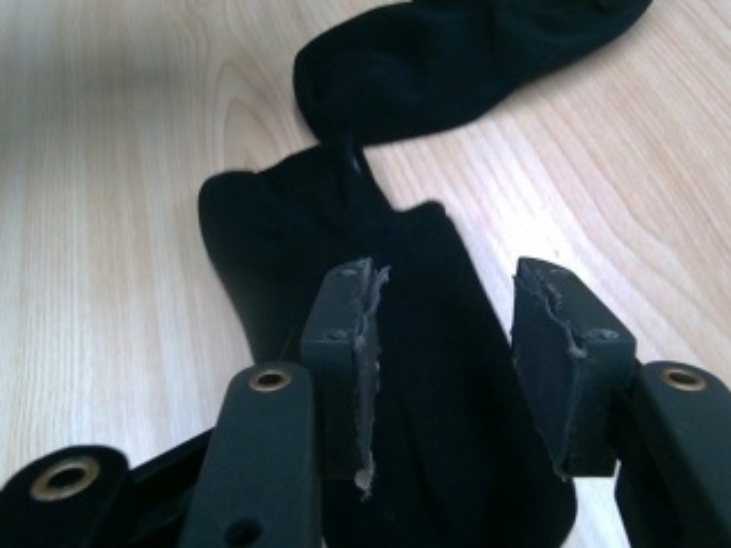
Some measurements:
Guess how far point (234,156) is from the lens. 21.7 cm
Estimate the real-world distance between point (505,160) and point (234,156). 11.4 cm
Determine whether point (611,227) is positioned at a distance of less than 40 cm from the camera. yes
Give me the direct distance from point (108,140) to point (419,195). 14.9 cm
